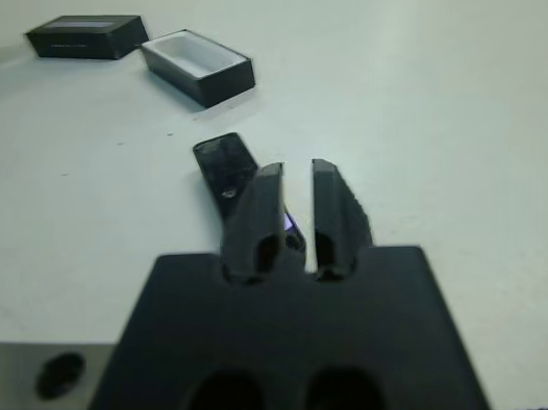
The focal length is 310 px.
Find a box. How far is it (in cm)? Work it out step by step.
Location: (83, 37)
Opposite edges: (27, 37), (147, 37)
Apparent size = 147 - 27 = 120 px
Actual size ≈ 12.8 cm
Distance = focal length × actual size / apparent size = 310 × 12.8 / 120 = 33.1 cm
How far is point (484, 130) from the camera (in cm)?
19.3
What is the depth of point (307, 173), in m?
0.175
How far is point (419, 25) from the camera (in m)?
0.329
